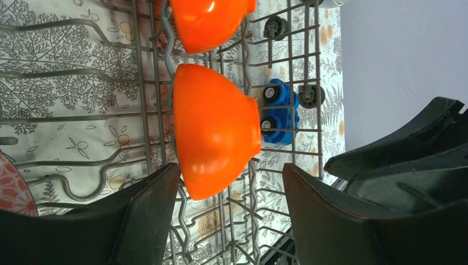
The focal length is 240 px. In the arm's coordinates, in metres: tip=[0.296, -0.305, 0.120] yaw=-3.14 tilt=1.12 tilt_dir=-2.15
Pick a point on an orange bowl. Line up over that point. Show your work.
Orange bowl: at (217, 118)
Where the gripper would land: (210, 162)
Gap right in the picture ~ 0.004 m
Gap up in the picture ~ 0.029 m
Picture right, in the arm's axes = (cos(yaw), sin(yaw)) = (cos(-3.14), sin(-3.14)) = (-1.000, -0.002)
Picture up, in the arm's axes = (-sin(yaw), cos(yaw)) = (0.002, -1.000)
Move = gap right * picture right + gap up * picture up = 0.004 * (-1.000, -0.002) + 0.029 * (0.002, -1.000) = (-0.004, -0.029) m
New position = tip + move = (0.296, -0.305) + (-0.004, -0.029) = (0.292, -0.334) m
Length of the move = sqrt((-0.004)**2 + (-0.029)**2) = 0.029 m
Lined up to begin with (within 0.02 m)? 0.029 >= 0.02, so no
